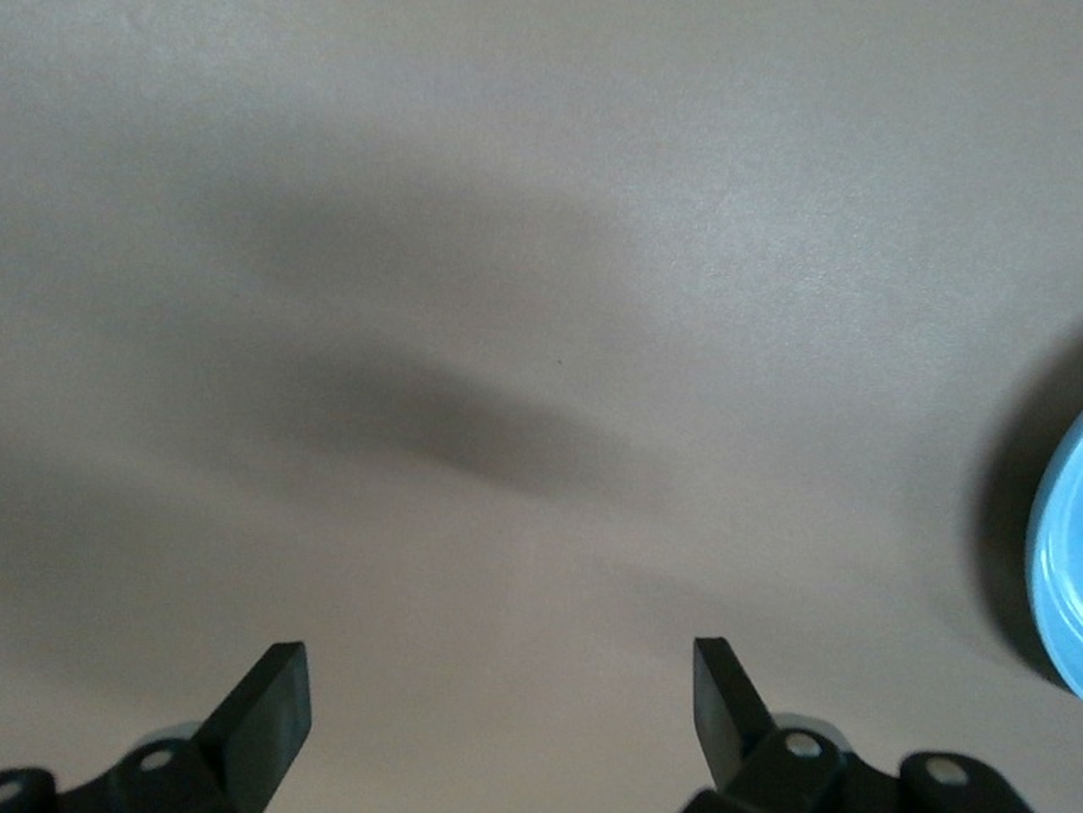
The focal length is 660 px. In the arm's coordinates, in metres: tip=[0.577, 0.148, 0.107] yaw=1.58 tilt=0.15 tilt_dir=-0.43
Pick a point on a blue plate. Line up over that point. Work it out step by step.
Blue plate: pixel (1055, 537)
Spot straight below the gripper: (533, 485)
Gap right in the image ≈ 0.210 m
Gap up in the image ≈ -0.019 m
Image right, in the arm's axes = (cos(yaw), sin(yaw)) = (cos(1.58), sin(1.58)) = (-0.009, 1.000)
Image up, in the arm's axes = (-sin(yaw), cos(yaw)) = (-1.000, -0.009)
Move = gap right · image right + gap up · image up = 0.210 · (-0.009, 1.000) + (-0.019) · (-1.000, -0.009) = (0.017, 0.210) m
New position = tip + move = (0.577, 0.148) + (0.017, 0.210) = (0.594, 0.358) m
Distance to move = √(0.017² + 0.210²) = 0.211 m
Lined up to begin with (within 0.02 m)? 0.211 ≥ 0.02, so no
